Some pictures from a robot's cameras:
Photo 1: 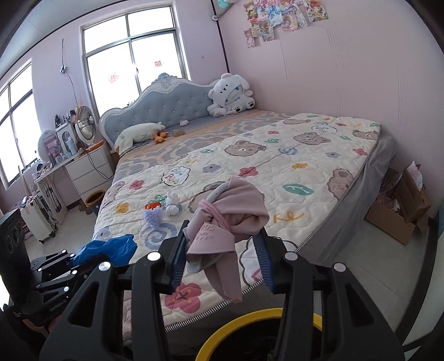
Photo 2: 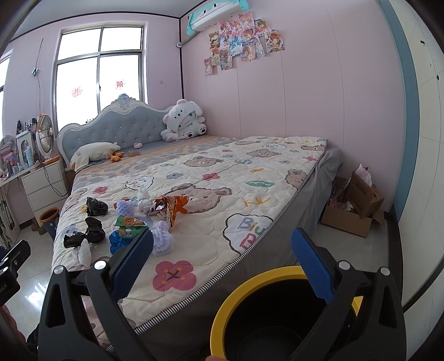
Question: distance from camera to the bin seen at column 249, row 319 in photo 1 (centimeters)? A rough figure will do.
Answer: About 24 centimeters

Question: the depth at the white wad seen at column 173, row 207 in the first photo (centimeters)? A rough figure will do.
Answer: About 51 centimeters

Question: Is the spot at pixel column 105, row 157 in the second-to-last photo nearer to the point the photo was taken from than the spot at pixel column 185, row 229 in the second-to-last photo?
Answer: No

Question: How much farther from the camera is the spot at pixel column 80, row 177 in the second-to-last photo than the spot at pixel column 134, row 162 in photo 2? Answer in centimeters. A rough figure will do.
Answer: 26 centimeters

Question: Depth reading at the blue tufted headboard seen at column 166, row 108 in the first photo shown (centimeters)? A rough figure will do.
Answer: About 206 centimeters

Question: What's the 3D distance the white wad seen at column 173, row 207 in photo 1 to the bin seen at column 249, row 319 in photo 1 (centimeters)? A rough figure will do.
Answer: About 38 centimeters

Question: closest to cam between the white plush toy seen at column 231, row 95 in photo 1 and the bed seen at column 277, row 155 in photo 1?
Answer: The bed

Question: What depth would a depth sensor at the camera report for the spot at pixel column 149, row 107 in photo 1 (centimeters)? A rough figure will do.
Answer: About 195 centimeters

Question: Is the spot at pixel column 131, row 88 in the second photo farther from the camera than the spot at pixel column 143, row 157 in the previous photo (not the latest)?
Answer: Yes

